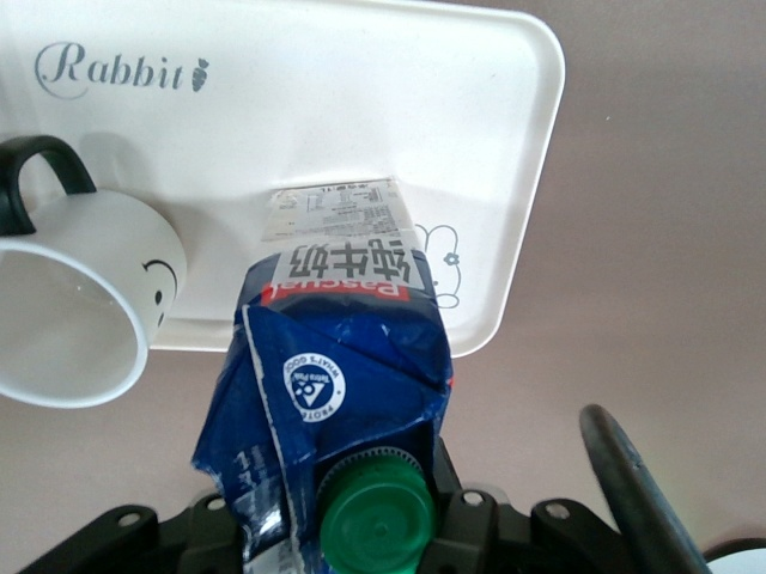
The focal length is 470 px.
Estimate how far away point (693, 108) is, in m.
0.271
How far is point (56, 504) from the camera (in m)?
0.415
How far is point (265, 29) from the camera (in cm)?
23.2
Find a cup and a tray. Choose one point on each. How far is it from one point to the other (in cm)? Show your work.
Cup: at (93, 274), depth ≈ 20.3 cm
Tray: at (195, 108), depth ≈ 24.9 cm
Gap in the image plane ≈ 9.5 cm
Depth gap = 24.9 - 20.3 = 4.6 cm
Distance = √(gap in the image plane² + depth gap²) = √(9.5² + 4.6²) = 10.6 cm
